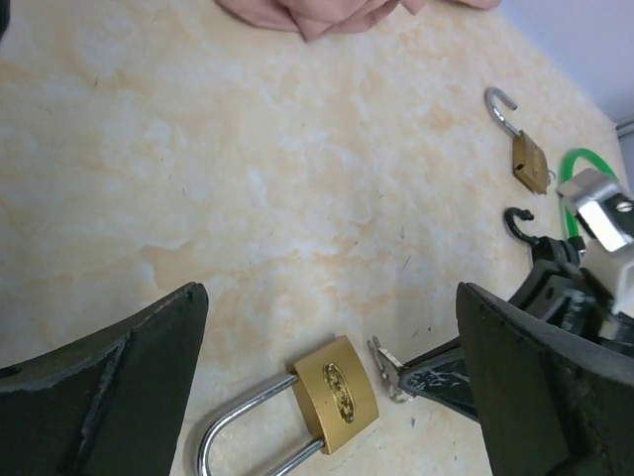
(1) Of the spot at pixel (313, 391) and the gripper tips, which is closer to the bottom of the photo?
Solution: the spot at pixel (313, 391)
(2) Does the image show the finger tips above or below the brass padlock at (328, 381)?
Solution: above
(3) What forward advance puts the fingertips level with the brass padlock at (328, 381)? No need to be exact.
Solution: approx. 2 centimetres
